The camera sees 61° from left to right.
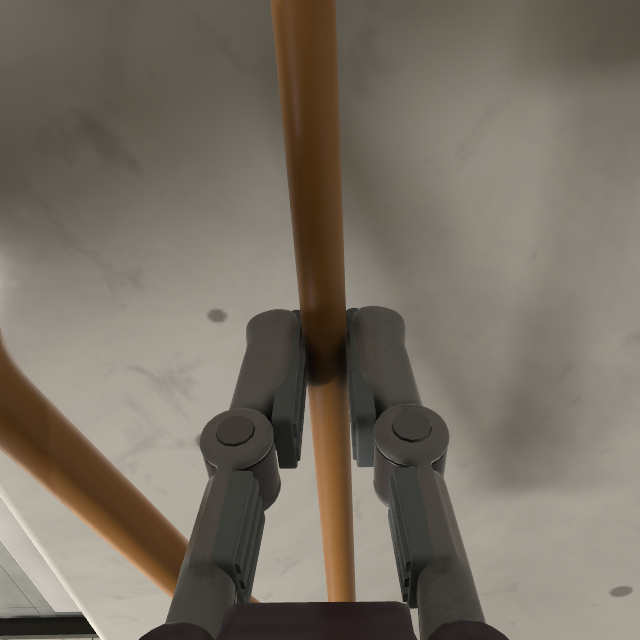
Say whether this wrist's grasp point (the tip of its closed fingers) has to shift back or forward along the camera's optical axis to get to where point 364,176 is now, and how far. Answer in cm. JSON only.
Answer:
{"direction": "forward", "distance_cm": 5.8}

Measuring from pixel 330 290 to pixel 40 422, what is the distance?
0.271 ft

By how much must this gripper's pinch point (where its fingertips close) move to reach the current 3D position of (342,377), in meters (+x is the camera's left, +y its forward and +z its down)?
(-0.004, 0.002, 0.003)

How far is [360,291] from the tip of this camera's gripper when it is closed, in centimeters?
8.8

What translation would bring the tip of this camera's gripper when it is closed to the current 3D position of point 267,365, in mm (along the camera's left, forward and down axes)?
(12, -12, -1)

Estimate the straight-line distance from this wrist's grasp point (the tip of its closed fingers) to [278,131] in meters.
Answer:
0.086

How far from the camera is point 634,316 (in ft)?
0.688

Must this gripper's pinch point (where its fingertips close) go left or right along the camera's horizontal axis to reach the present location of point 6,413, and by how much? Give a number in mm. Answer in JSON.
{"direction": "left", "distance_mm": 75}

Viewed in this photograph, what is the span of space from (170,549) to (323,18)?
0.152 meters

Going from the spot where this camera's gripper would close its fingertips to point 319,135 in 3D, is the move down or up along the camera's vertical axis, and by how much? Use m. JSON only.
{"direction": "up", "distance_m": 0.040}

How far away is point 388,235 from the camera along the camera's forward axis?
190 millimetres

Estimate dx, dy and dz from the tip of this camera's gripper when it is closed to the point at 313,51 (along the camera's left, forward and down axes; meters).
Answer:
(0.002, -0.039, -0.050)

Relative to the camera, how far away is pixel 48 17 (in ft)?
0.495

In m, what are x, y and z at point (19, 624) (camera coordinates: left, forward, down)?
(1.210, 2.183, 1.226)

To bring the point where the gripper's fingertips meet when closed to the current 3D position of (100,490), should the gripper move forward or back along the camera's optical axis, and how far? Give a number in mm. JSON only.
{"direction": "forward", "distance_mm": 28}

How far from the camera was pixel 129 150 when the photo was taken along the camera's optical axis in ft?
0.569

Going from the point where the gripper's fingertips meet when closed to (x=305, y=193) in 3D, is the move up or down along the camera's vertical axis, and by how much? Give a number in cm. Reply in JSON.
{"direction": "up", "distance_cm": 3.2}

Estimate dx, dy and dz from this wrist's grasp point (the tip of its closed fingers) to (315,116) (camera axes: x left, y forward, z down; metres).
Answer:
(0.002, -0.033, -0.043)

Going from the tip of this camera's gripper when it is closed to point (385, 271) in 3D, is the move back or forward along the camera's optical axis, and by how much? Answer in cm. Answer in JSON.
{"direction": "forward", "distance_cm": 7.9}
